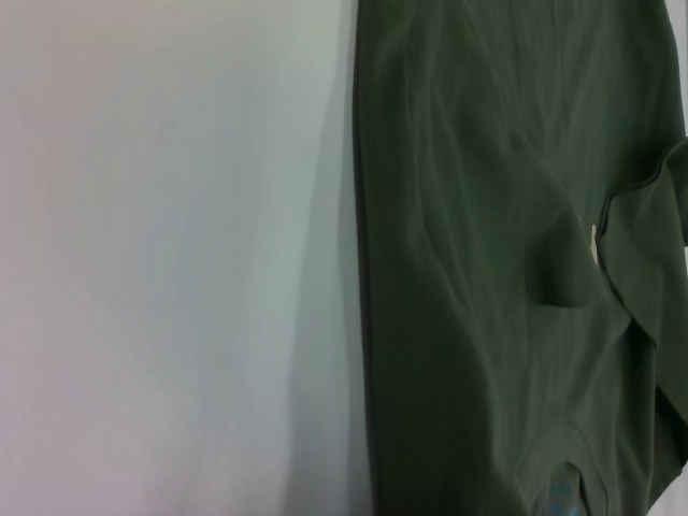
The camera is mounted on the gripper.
the surface at (567, 76) distance to camera:
14.4 inches
d(the surface at (173, 148), the surface at (364, 261)):
2.9 inches
sensor-to-surface at (361, 151) distance:
7.5 inches
the surface at (364, 261) depth estimate:
7.6 inches
